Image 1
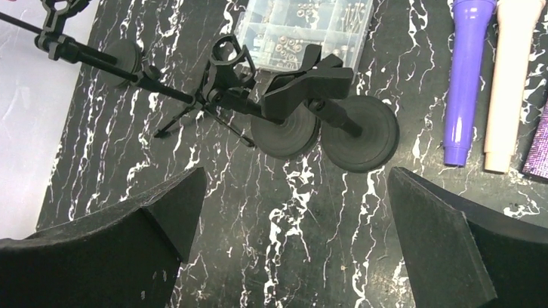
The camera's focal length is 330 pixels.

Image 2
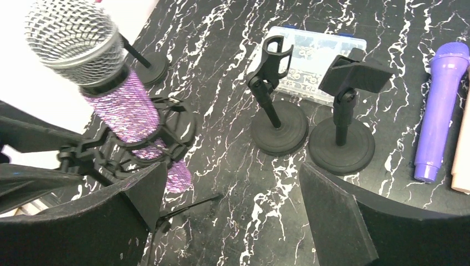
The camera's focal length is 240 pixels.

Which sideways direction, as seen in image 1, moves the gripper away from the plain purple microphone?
left
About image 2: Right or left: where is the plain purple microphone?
right
